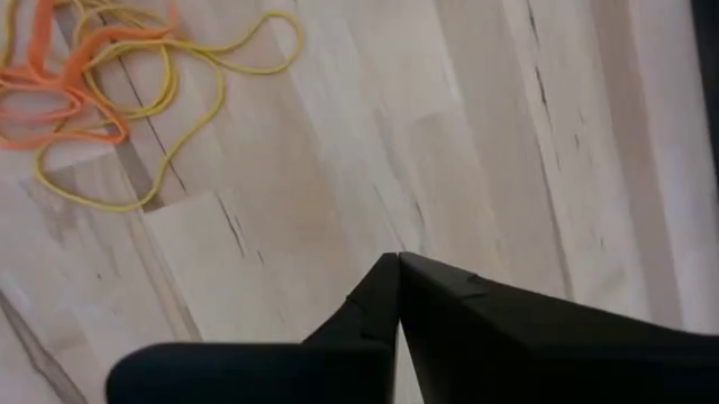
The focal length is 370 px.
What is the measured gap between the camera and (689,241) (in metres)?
0.263

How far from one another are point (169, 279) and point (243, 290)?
35 mm

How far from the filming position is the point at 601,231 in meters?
0.241

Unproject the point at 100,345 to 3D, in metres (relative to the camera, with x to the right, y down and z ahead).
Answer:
(-0.125, 0.067, 0.172)

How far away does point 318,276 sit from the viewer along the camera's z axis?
7.69 inches

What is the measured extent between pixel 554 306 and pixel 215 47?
0.174 metres

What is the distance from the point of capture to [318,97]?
186mm

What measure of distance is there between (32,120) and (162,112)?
0.052 metres

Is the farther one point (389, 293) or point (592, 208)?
point (592, 208)

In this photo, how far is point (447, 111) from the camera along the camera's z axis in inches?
8.07

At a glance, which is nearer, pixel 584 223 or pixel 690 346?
pixel 690 346

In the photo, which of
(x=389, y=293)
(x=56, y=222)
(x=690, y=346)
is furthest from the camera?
(x=56, y=222)

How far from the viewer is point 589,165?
23.4 centimetres

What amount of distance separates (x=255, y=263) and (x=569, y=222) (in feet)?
0.641

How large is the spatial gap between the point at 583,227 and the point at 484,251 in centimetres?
7.5

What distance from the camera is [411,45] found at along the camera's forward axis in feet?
0.642

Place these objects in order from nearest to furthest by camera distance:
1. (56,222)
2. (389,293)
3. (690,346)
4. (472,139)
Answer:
(690,346)
(389,293)
(56,222)
(472,139)

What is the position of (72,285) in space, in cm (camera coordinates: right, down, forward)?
(-13.4, 3.7, 16.6)

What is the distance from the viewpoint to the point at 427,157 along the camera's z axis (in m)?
0.205

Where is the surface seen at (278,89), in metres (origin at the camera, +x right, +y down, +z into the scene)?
(-0.042, -0.058, 0.181)

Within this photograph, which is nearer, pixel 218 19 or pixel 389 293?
pixel 389 293

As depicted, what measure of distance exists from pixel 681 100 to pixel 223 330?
12.92 inches

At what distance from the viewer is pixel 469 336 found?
6.3 centimetres
